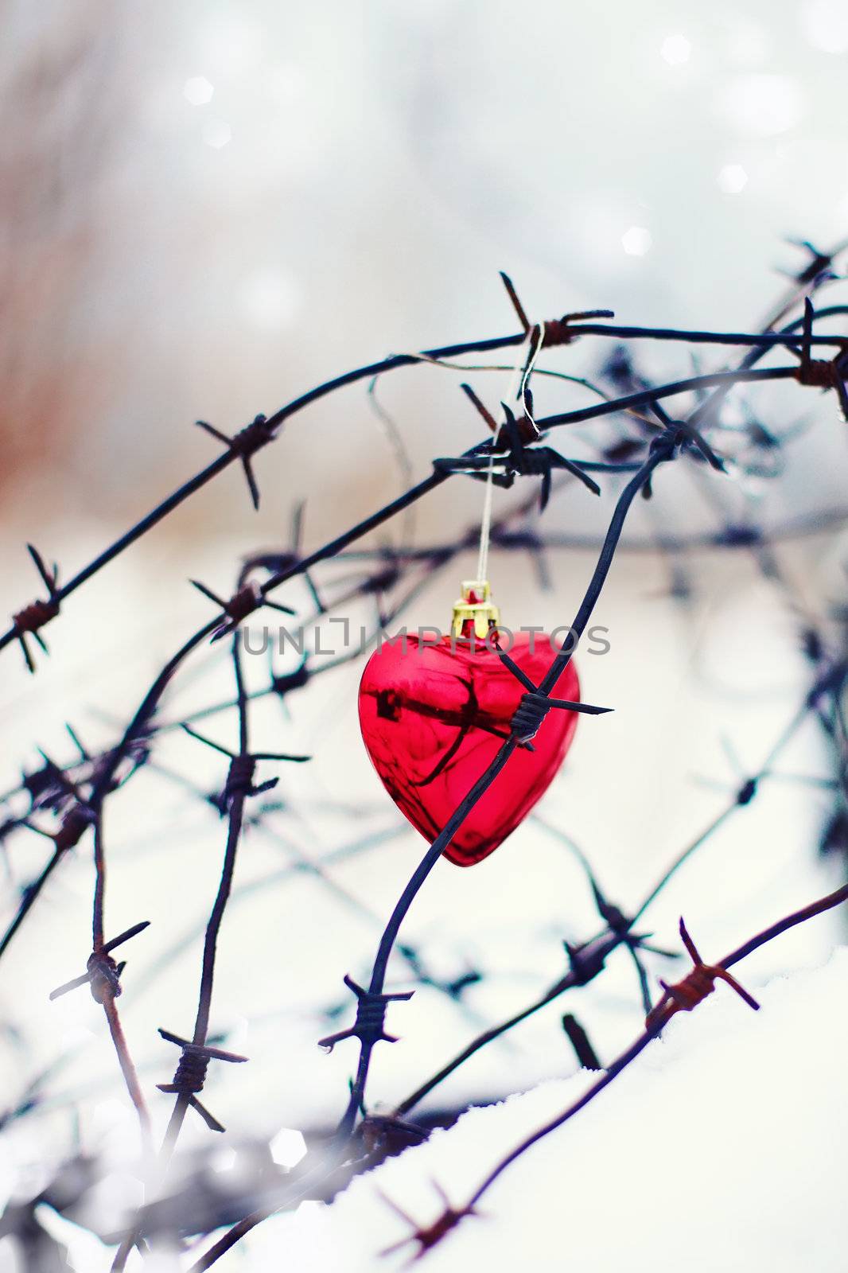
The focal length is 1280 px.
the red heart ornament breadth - 2 inches
